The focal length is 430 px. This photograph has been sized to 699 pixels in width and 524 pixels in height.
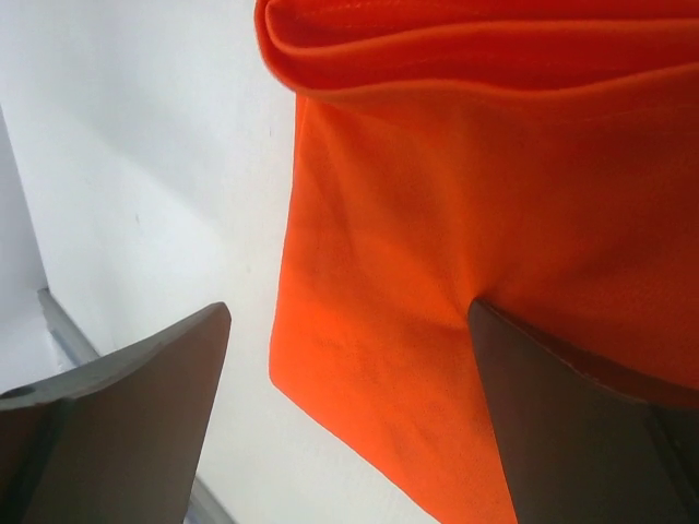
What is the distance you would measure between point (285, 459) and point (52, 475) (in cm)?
24.4

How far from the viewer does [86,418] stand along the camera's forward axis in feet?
0.234

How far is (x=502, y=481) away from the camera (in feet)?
0.479

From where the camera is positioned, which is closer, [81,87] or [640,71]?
[640,71]

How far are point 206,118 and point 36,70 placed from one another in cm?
25.3

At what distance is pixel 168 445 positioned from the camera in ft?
0.335

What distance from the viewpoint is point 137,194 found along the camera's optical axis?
0.302 metres

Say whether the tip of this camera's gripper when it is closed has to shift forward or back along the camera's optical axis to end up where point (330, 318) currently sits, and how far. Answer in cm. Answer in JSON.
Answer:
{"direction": "forward", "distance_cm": 3.1}

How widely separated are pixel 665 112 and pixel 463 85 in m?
0.044

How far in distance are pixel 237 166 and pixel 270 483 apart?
0.784 feet

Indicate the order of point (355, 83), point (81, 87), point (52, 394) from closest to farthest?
1. point (52, 394)
2. point (355, 83)
3. point (81, 87)

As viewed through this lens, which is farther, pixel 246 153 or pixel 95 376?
pixel 246 153

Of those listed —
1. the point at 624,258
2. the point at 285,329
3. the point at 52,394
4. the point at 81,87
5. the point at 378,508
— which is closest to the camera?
the point at 52,394

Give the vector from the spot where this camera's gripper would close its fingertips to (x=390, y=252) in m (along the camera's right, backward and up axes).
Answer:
(0.015, 0.001, 0.023)

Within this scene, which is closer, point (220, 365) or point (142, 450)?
point (142, 450)

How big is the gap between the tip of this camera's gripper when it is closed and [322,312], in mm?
35

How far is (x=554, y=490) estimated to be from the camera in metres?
0.090

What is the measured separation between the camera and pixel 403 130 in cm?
12.9

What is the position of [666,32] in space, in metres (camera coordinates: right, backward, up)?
(0.061, -0.081, 0.045)

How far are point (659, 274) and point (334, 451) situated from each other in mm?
196

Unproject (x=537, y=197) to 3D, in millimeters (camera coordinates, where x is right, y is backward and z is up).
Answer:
(48, -109, 18)

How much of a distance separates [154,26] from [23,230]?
20.33 inches

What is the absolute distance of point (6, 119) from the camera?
1.533ft

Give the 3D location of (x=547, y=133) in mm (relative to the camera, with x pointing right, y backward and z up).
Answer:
(48, -103, 33)

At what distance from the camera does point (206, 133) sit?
0.219 metres

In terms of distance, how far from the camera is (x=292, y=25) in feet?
0.430

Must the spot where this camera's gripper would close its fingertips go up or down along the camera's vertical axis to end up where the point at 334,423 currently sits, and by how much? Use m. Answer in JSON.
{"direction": "down", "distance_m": 0.057}
